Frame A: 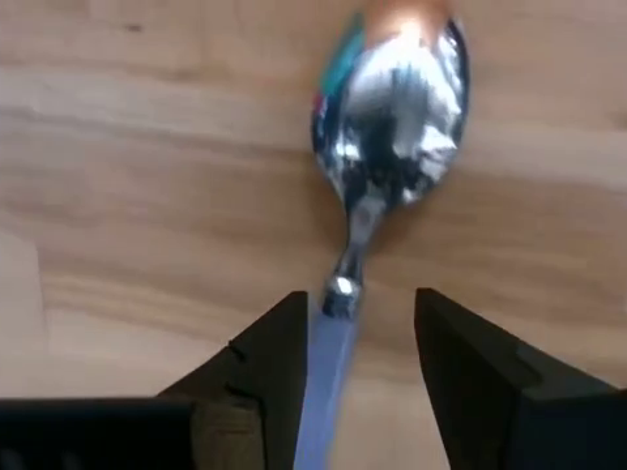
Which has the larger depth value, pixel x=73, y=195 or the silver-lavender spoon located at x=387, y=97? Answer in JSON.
{"estimate": "pixel x=73, y=195"}

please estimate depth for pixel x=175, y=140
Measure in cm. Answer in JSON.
{"estimate_cm": 11.6}

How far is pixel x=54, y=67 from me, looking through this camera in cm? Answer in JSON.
{"estimate_cm": 11.5}

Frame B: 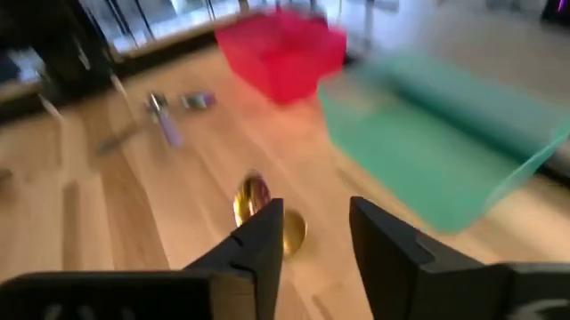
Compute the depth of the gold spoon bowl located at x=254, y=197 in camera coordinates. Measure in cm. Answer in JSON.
{"estimate_cm": 26.1}

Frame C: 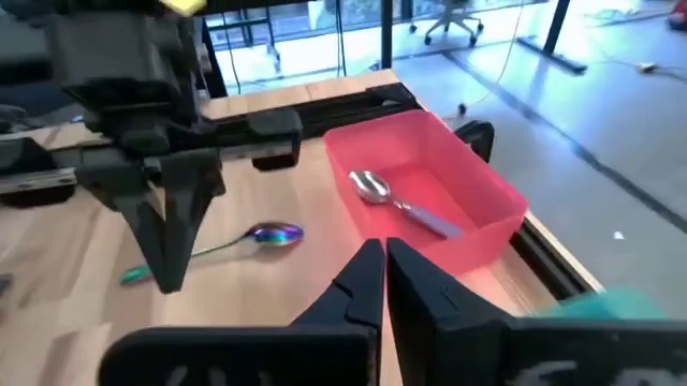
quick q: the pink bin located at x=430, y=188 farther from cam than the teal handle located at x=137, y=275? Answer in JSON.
{"estimate": true}

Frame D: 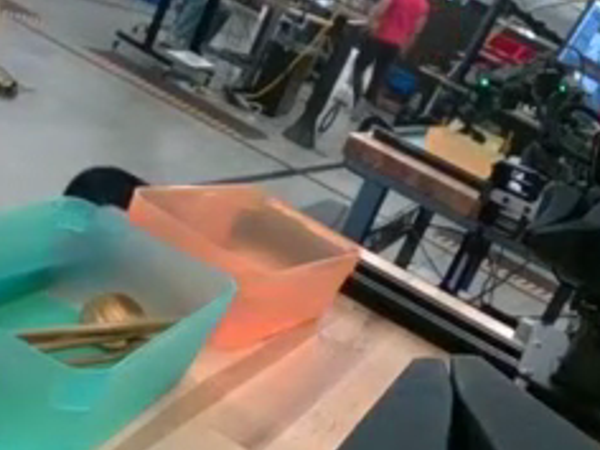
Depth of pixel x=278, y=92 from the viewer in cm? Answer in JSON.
{"estimate_cm": 552.6}

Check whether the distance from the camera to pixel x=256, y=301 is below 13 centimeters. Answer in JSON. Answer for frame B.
{"estimate": true}

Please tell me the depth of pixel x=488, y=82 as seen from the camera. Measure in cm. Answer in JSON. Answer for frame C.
{"estimate_cm": 253.8}

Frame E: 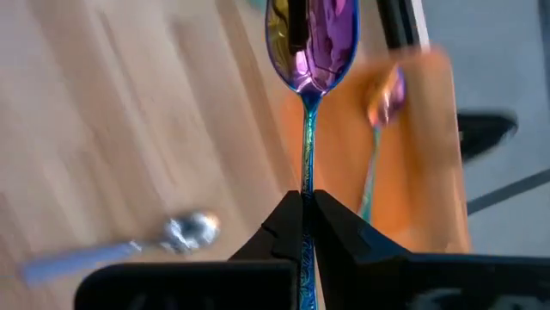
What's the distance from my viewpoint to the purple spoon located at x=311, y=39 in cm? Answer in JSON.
{"estimate_cm": 9.5}

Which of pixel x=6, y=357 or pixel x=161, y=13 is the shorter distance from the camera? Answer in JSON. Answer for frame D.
{"estimate": "pixel x=6, y=357"}

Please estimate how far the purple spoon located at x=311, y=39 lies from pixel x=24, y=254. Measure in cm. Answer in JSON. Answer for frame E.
{"estimate_cm": 28.9}

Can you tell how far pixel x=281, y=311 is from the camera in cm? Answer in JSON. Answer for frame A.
{"estimate_cm": 8.9}

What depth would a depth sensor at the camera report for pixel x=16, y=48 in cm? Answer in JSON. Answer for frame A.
{"estimate_cm": 11.6}

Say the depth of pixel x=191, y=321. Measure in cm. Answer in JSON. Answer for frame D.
{"estimate_cm": 44.2}

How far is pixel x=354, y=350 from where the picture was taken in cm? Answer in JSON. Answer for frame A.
{"estimate_cm": 12.6}

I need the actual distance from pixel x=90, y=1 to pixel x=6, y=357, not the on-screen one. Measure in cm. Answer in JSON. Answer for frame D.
{"estimate_cm": 594.2}

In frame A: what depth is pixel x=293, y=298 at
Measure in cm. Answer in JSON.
{"estimate_cm": 9.7}

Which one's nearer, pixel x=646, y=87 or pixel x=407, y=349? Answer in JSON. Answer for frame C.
{"estimate": "pixel x=407, y=349"}

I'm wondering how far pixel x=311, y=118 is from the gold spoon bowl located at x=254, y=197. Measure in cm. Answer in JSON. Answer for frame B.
{"estimate_cm": 15.0}

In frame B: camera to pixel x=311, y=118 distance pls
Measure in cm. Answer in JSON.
{"estimate_cm": 36.8}

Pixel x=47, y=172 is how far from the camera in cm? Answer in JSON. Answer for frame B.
{"estimate_cm": 36.6}

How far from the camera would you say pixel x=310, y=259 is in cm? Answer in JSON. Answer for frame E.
{"estimate_cm": 9.1}

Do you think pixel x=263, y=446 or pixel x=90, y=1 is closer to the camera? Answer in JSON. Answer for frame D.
{"estimate": "pixel x=263, y=446"}

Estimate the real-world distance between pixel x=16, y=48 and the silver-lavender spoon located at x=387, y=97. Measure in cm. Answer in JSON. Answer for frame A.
{"estimate_cm": 10.1}

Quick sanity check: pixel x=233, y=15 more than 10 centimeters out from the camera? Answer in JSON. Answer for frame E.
{"estimate": true}

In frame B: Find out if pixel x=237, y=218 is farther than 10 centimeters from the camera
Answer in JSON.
{"estimate": true}

